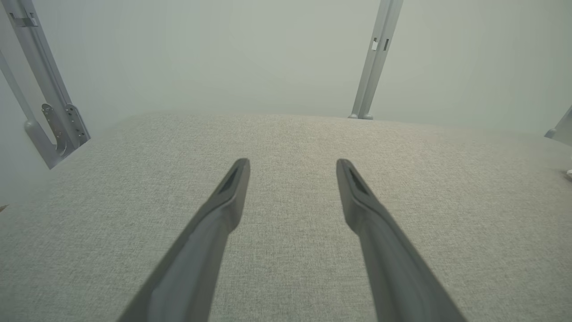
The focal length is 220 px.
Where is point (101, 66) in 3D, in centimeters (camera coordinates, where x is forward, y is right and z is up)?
(59.1, -52.7, 25.2)

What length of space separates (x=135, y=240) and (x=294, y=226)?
5.58 inches

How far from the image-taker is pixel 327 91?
0.768 meters

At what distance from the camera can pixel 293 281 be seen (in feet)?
0.569

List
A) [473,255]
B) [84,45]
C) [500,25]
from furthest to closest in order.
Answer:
[500,25] → [84,45] → [473,255]

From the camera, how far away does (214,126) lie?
356mm

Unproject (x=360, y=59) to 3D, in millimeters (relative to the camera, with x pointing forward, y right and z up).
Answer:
(714, 243, 318)

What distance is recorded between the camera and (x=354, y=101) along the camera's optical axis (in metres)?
0.813

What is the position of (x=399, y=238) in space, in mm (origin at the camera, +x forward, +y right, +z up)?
(69, 36, -27)

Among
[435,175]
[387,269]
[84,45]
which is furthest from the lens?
[84,45]

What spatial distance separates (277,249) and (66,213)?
208 millimetres

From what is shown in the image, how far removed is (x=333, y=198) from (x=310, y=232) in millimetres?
54

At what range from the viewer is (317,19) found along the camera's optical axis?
0.618m

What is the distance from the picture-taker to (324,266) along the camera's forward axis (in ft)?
0.605

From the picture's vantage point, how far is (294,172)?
0.899 feet

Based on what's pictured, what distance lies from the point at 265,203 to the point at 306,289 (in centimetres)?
9.0

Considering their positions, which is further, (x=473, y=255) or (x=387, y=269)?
(x=473, y=255)

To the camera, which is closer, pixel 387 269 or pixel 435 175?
pixel 387 269

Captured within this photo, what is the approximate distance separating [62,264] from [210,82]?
2.001ft

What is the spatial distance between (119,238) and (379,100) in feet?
2.799

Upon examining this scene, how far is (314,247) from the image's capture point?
0.197 metres

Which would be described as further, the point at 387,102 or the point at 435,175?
the point at 387,102

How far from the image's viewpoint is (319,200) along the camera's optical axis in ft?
0.791
